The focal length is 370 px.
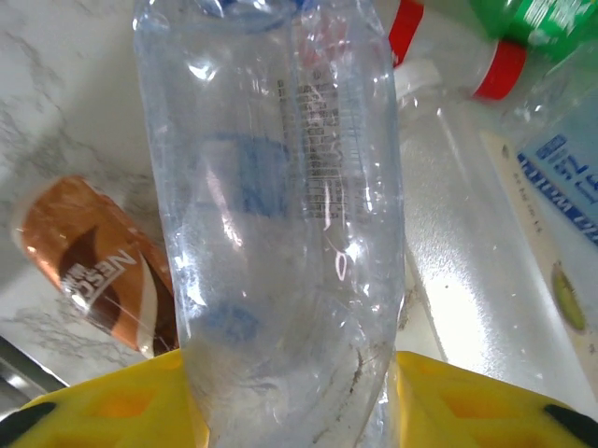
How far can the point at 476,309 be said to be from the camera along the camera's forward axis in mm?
158

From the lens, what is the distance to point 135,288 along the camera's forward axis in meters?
0.203

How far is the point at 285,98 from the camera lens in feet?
0.327

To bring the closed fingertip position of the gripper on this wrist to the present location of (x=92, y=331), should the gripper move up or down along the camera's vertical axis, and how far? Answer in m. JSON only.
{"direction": "down", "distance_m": 0.038}

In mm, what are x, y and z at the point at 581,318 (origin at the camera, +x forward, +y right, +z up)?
(158, 123, -40)

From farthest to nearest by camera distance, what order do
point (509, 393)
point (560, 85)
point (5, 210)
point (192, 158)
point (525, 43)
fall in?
point (5, 210)
point (525, 43)
point (560, 85)
point (192, 158)
point (509, 393)

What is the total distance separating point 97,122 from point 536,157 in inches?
11.58

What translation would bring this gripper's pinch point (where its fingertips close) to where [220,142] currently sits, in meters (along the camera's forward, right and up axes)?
(0.002, -0.021, 0.058)

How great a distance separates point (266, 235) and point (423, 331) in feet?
0.502

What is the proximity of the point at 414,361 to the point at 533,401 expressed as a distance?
0.077 feet

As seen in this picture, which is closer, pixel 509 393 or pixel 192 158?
pixel 509 393

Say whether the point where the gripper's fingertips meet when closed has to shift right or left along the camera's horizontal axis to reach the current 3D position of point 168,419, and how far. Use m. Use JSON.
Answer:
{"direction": "left", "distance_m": 0.023}

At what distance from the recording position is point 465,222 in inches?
6.39

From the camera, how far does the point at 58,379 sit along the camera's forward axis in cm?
25.8

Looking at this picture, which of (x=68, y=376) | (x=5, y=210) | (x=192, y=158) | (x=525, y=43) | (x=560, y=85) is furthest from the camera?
(x=5, y=210)

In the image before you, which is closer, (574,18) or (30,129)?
(574,18)

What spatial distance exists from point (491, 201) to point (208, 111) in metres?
0.127

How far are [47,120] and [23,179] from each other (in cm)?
5.0

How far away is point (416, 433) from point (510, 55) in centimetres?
20.8

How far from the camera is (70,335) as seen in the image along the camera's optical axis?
260 mm

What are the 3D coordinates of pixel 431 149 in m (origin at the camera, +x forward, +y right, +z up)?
(0.171, 0.062, 0.036)

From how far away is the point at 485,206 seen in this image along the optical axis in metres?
0.160

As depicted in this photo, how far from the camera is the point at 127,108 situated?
0.908 ft

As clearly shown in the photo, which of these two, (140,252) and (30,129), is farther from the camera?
(30,129)

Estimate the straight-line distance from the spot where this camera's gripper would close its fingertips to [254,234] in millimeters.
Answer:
36

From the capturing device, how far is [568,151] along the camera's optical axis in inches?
6.61

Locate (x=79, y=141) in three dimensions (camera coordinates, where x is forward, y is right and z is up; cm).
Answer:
(28.1, -16.9, 6.6)
